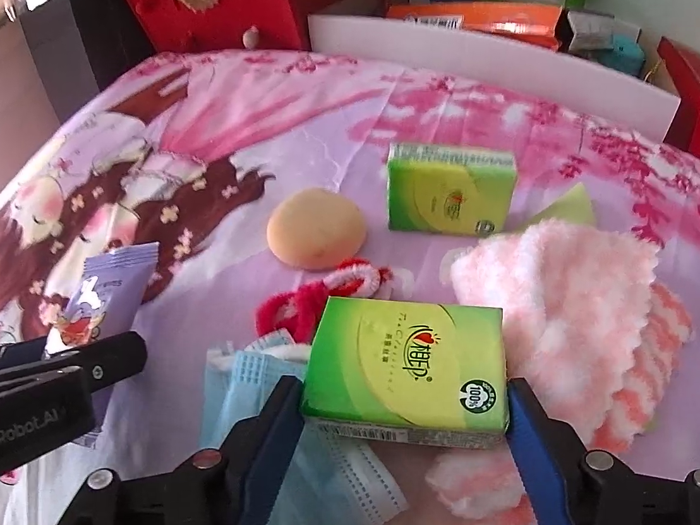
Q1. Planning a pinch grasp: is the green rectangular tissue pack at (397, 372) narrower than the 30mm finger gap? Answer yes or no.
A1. No.

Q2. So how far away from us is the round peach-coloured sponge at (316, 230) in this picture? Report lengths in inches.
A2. 7.5in.

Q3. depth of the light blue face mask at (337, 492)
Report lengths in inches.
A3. 4.5in.

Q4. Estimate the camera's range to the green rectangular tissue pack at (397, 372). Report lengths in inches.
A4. 4.6in.

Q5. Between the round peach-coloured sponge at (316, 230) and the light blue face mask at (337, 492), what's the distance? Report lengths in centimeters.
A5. 12.3cm.

